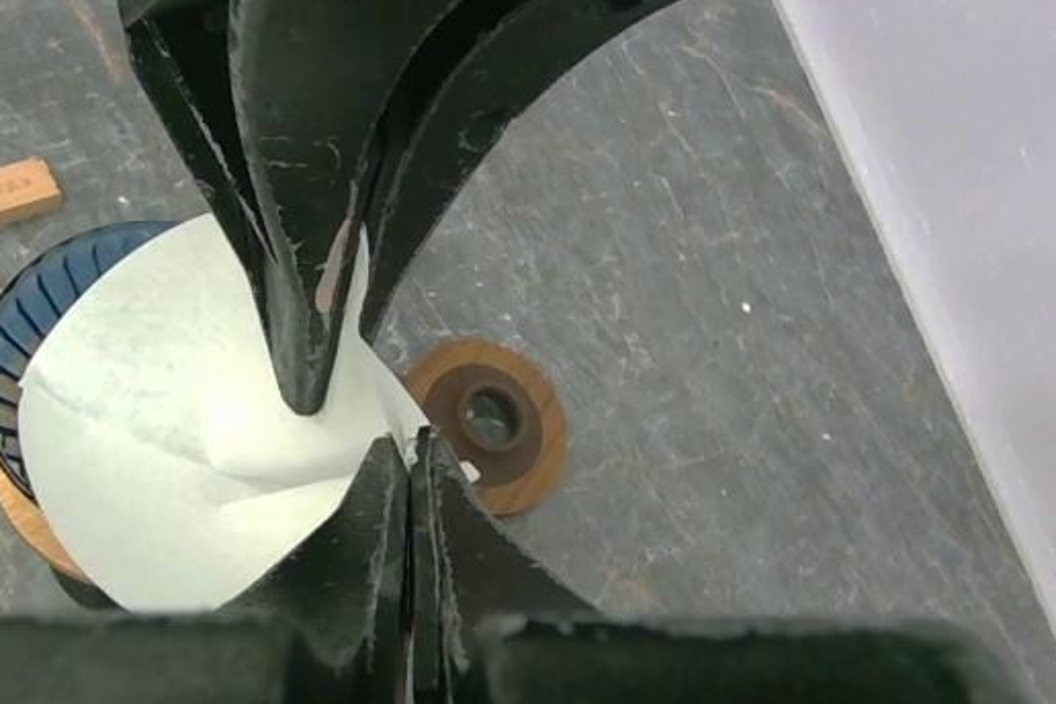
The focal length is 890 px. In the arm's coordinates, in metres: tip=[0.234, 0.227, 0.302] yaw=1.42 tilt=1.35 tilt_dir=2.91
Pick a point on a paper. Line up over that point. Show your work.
Paper: pixel (187, 479)
Spot straight below the gripper: (202, 655)
Offset right in the picture ≈ -0.034 m
Offset up in the picture ≈ 0.003 m
Picture right, in the arm's axes = (cos(yaw), sin(yaw)) = (cos(1.42), sin(1.42)) = (0.150, 0.989)
Picture up, in the arm's axes = (-sin(yaw), cos(yaw)) = (-0.989, 0.150)
Move = offset right × picture right + offset up × picture up = -0.034 × (0.150, 0.989) + 0.003 × (-0.989, 0.150) = (-0.008, -0.033) m
Goal = tip + move = (0.234, 0.227) + (-0.008, -0.033) = (0.226, 0.194) m
Distance to move = √((-0.008)² + (-0.033)²) = 0.034 m
Lined up before the move (within 0.02 m)? 0.034 ≥ 0.02, so no
